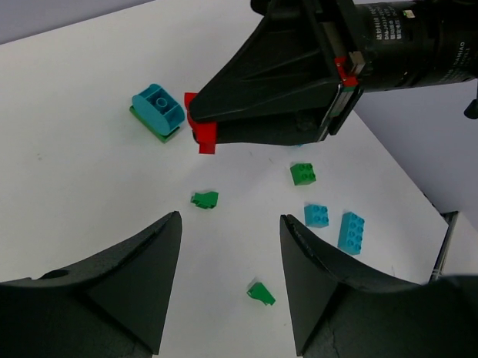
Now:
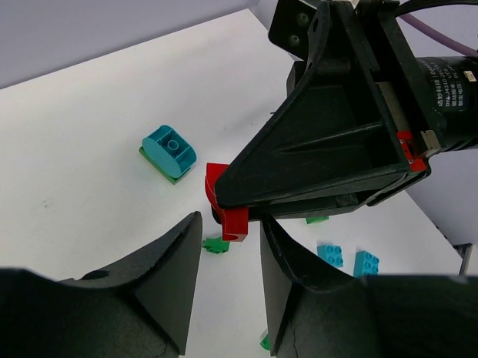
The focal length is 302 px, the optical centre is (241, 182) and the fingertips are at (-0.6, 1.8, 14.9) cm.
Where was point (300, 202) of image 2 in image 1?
[258, 119]
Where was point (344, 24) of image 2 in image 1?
out of view
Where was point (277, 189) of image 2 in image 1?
[237, 105]
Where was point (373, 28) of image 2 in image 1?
out of view
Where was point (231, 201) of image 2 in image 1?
[201, 115]
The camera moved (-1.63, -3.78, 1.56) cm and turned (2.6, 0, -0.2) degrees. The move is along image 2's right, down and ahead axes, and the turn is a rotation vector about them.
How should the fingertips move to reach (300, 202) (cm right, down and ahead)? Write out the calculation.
In image 1: (258, 119)
Lens distortion: small
With the camera's turn undone = (258, 119) rotated by (-2.6, 0, 0.2) degrees = (258, 133)
Shift in y = 133 − 202 = -69 px
Pixels from centre = 133 − 182 = -49 px
Depth = (focal length × move down − pixels from centre × move ahead) ÷ shift = (302 × (-3.78) − (-49) × 1.56) ÷ (-69) = (-1141.56 − (-76.44)) ÷ (-69) = -1065.12 ÷ (-69) = 15.4 cm
Right of the camera = (x − centre x) × depth ÷ focal length = (300 − 241) × 15.4 ÷ 302 = 3.0 cm
Down from the camera = (y − centre y) × depth ÷ focal length = (202 − 182) × 15.4 ÷ 302 = 1.0 cm
Offset = (right, down, depth) − fingertips = (3.0, 1.0, 15.4) − (-0.6, 1.8, 14.9) = (3.6, -0.8, 0.5) cm
If I closed now, would that point be between the fingertips? maybe
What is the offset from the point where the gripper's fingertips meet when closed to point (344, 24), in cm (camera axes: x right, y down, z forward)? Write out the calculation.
In image 1: out of view, so can't triangulate
Estimated depth ≈ 14.7 cm
Right of the camera = (x − centre x) × depth ÷ focal length = (344 − 241) × 14.7 ÷ 302 = 5.0 cm
Down from the camera = (y − centre y) × depth ÷ focal length = (24 − 182) × 14.7 ÷ 302 = -7.7 cm
Offset = (right, down, depth) − fingertips = (5.0, -7.7, 14.7) − (-0.6, 1.8, 14.9) = (5.6, -9.5, -0.2) cm
If I closed now, would that point be between the fingertips? no
